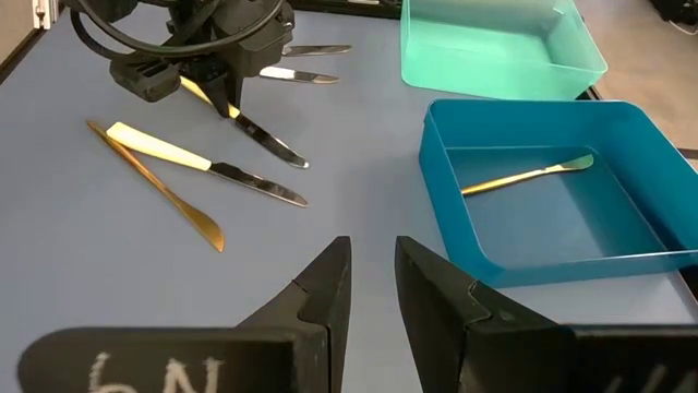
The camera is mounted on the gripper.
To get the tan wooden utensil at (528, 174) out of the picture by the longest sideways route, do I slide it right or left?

Left

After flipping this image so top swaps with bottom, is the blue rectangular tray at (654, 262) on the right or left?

Right

